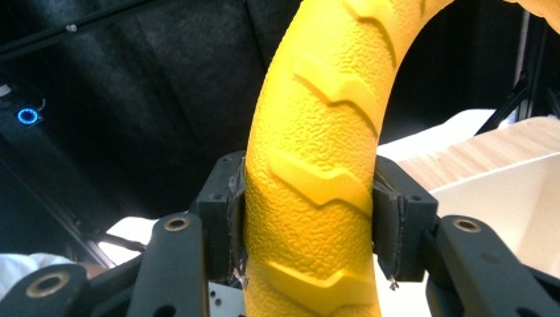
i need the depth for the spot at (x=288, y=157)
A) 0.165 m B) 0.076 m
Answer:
B
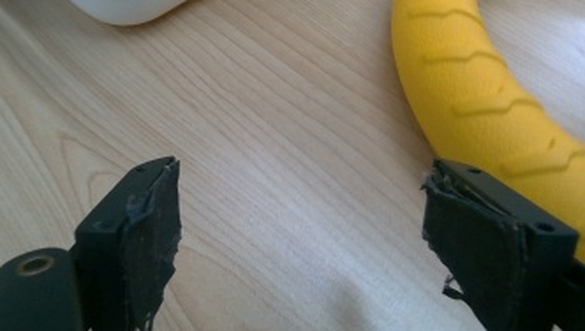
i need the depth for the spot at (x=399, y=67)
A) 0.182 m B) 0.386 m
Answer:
A
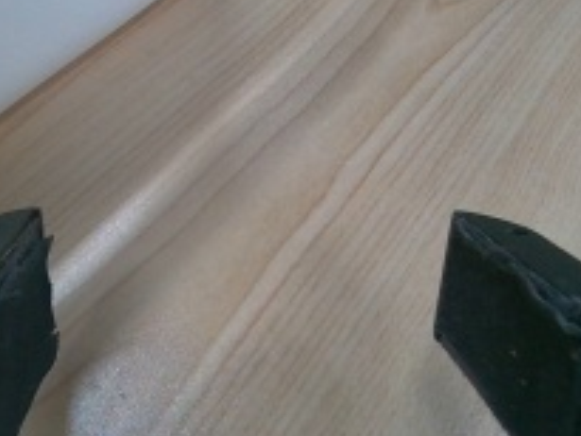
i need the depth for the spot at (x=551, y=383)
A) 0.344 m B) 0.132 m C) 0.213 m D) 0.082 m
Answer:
D
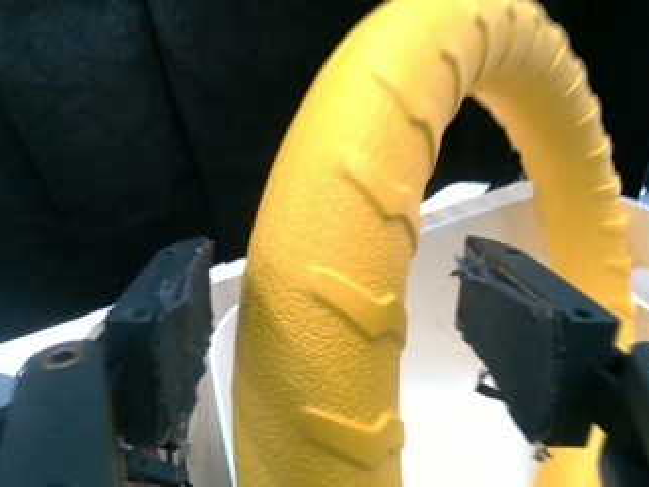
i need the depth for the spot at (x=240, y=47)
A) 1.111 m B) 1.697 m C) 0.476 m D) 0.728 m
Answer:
A
